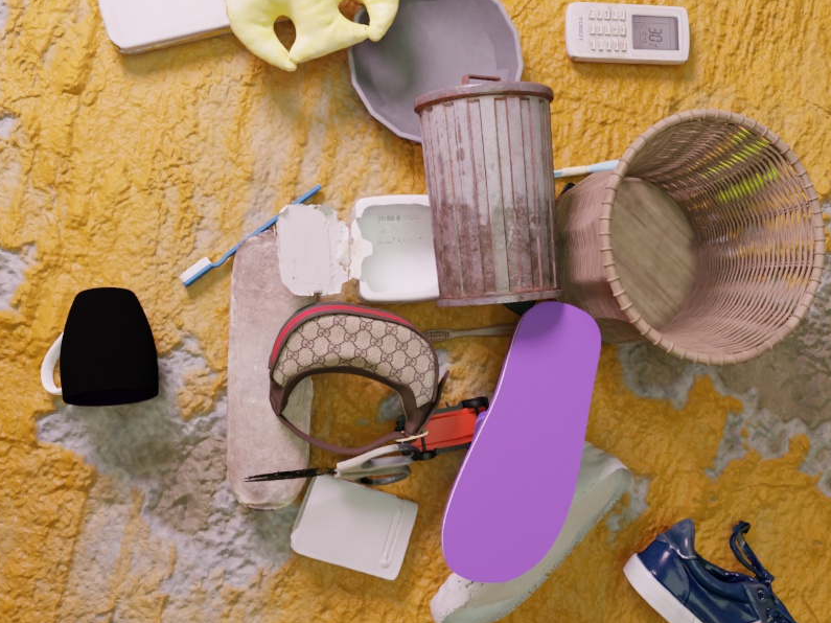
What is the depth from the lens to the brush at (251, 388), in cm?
93.5
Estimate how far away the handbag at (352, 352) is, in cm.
90.8
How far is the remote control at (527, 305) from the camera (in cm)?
101.2
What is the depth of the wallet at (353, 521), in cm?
96.0
